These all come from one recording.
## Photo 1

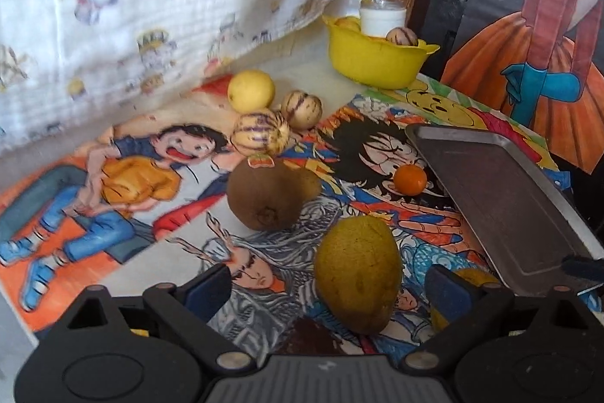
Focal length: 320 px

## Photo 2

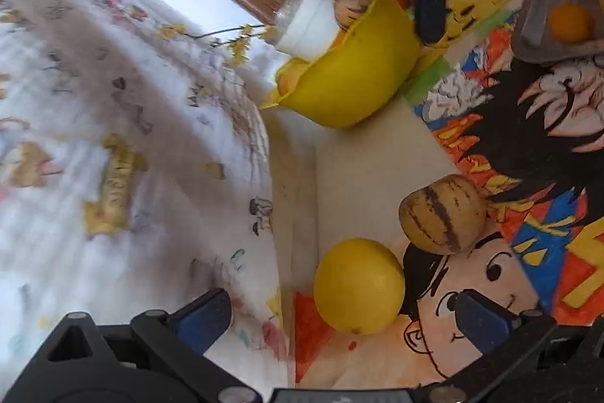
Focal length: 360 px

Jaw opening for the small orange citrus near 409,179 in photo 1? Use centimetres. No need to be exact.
The small orange citrus near 409,179 in photo 1: about 4 centimeters.
